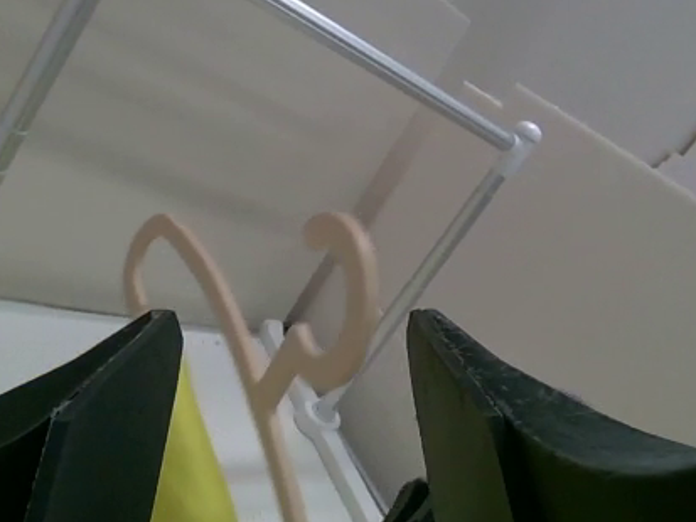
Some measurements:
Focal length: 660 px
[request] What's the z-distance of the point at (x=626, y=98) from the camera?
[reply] 1239 millimeters
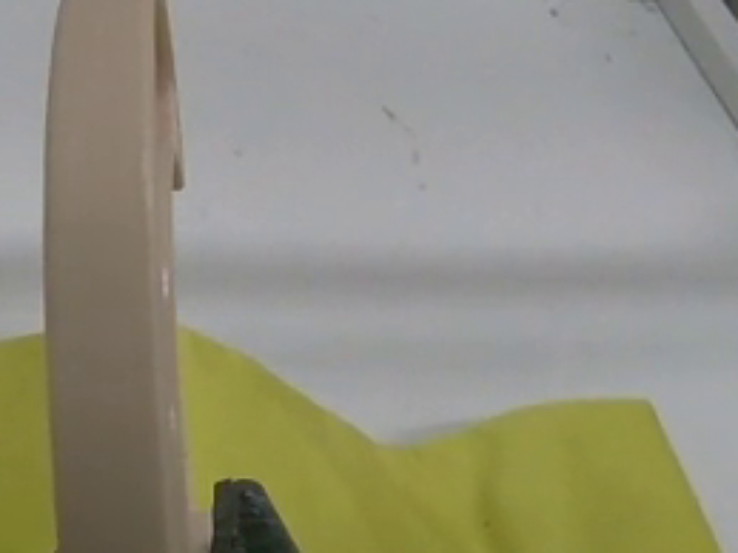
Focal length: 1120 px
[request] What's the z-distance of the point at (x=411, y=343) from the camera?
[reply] 484 millimeters
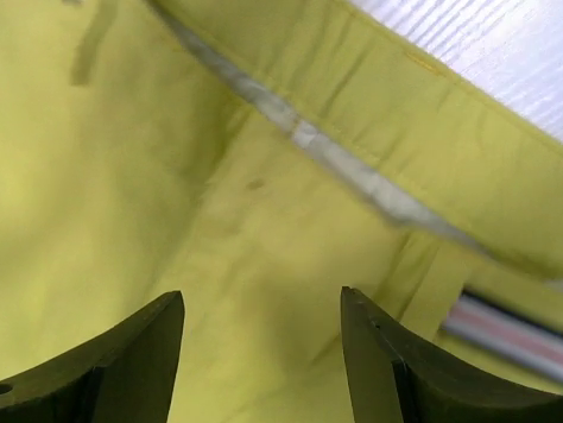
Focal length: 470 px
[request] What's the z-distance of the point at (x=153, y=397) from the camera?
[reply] 111 millimeters
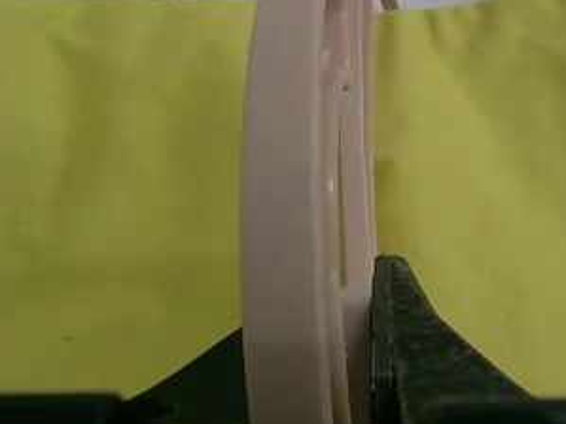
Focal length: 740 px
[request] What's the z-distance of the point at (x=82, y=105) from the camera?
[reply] 251 millimeters
